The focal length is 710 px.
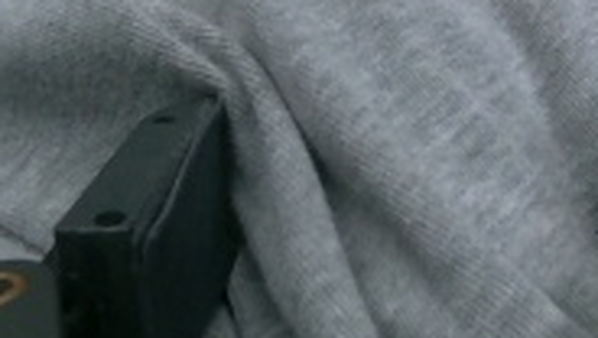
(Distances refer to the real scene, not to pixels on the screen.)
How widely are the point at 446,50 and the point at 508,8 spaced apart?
0.72 inches

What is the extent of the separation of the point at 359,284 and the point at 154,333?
0.094 feet

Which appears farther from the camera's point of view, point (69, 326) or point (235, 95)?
point (235, 95)

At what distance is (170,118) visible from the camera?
0.295ft

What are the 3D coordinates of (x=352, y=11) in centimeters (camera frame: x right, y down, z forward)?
(0.8, -2.3, 10.3)

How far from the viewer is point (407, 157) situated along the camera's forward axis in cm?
9.2

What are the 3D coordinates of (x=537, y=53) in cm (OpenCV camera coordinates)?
(3.8, -1.8, 10.7)

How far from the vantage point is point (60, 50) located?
0.312ft

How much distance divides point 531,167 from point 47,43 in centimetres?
6.8

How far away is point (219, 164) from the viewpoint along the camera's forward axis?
9.0 cm

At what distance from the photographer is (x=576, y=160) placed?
99 millimetres

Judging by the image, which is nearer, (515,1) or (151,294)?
(151,294)

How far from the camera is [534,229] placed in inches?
3.64

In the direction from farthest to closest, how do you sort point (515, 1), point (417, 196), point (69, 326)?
point (515, 1)
point (417, 196)
point (69, 326)

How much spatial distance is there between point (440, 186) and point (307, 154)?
1.8 cm

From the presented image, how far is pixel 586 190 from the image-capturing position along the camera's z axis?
0.10 m

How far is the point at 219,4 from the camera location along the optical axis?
0.340ft

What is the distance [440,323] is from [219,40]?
0.05 meters

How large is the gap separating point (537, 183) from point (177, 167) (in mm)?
49

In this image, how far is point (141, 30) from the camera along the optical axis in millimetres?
94

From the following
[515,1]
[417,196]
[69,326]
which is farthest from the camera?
[515,1]

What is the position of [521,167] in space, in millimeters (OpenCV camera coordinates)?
(31, 0, 96)

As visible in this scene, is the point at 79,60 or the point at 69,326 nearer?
the point at 69,326
